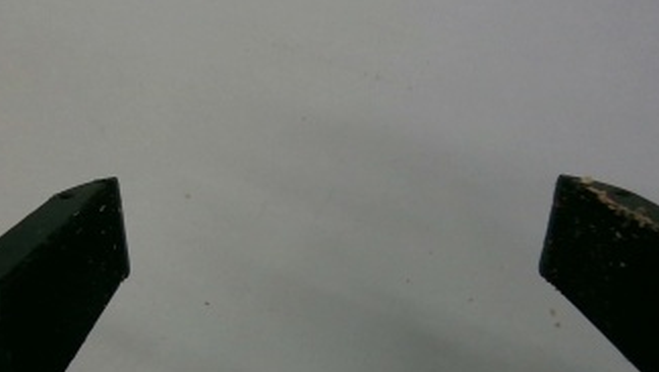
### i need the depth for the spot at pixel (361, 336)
Approximately 13.0 cm

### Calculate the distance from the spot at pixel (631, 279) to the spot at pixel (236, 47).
Approximately 17.9 cm

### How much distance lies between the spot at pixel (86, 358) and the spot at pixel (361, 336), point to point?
Approximately 7.9 cm

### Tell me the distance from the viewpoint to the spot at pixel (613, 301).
Approximately 8.3 cm

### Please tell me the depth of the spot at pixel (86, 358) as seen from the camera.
Approximately 12.1 cm

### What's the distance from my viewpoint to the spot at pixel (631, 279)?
Approximately 7.9 cm

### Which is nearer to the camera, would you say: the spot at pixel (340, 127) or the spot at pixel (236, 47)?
The spot at pixel (340, 127)

